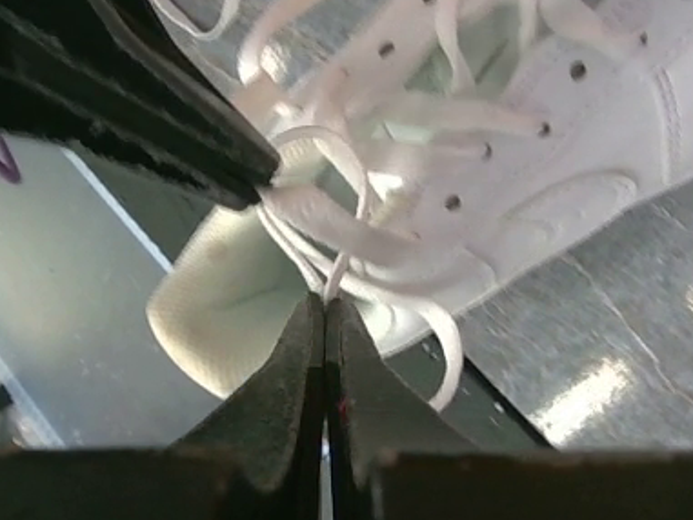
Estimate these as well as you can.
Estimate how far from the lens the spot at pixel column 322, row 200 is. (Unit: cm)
13.2 centimeters.
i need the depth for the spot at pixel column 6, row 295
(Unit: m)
0.641 meters.
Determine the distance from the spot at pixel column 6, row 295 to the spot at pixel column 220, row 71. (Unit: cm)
40.8 centimeters.
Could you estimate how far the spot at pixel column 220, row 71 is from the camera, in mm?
341 millimeters.
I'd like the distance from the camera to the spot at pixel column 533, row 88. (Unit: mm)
150 millimeters.
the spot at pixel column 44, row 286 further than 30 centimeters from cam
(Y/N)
Y.
